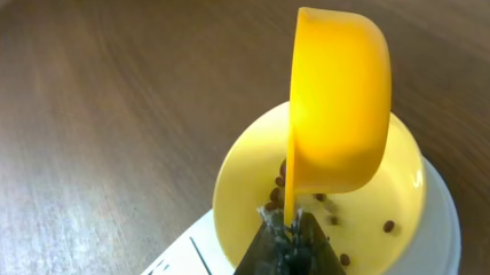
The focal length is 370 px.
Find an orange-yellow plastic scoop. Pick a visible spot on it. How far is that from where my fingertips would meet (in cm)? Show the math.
Where the fingertips would meet: pixel (294, 230), depth: about 9.5 cm
Orange-yellow plastic scoop: pixel (340, 70), depth: about 9.9 cm
Forward = object depth - fingertip depth = 9.9 - 9.5 = 0.4 cm
Right of the fingertips: about 1.2 cm
Down from the fingertips: about -4.1 cm
Total distance = sqrt(forward^2 + right^2 + down^2) = sqrt(0.4^2 + 1.2^2 + (-4.1)^2) = 4.3 cm
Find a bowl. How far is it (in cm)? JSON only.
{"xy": [353, 214], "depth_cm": 22.8}
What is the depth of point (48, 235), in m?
0.349
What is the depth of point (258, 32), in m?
0.438
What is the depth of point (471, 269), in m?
0.229
